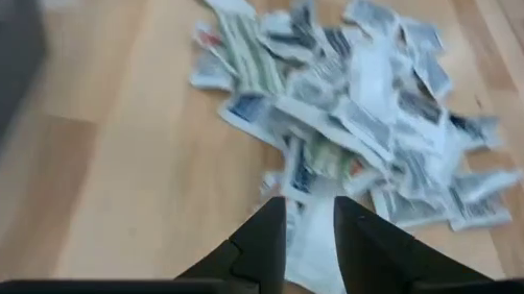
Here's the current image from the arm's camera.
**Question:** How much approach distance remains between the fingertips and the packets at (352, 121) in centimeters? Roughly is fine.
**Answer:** 12

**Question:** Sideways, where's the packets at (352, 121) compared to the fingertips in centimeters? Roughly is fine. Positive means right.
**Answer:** 4

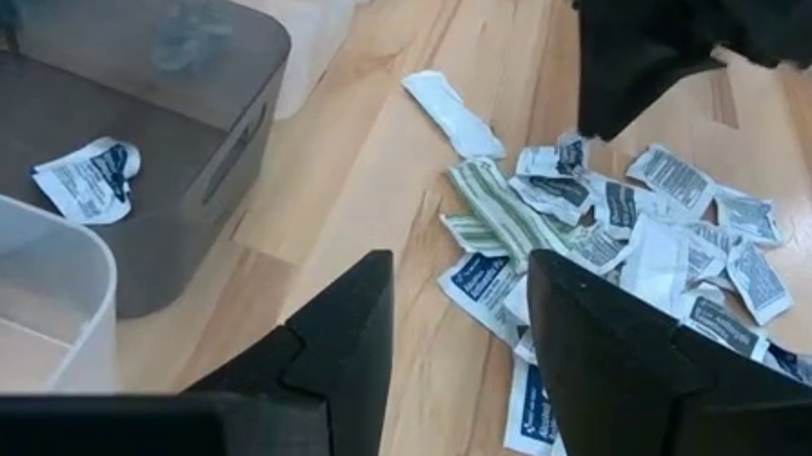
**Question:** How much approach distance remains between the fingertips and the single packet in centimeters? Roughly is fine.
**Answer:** 16

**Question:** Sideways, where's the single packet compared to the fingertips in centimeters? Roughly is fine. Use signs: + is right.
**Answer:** -16

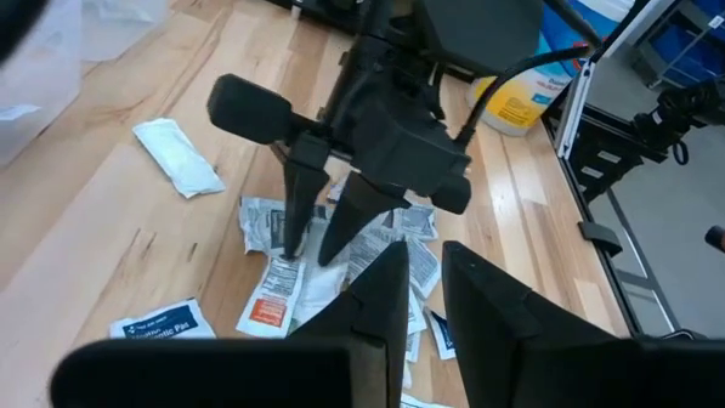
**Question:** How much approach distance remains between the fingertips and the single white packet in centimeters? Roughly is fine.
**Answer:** 21

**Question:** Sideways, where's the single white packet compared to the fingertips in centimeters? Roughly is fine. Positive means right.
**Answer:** -18

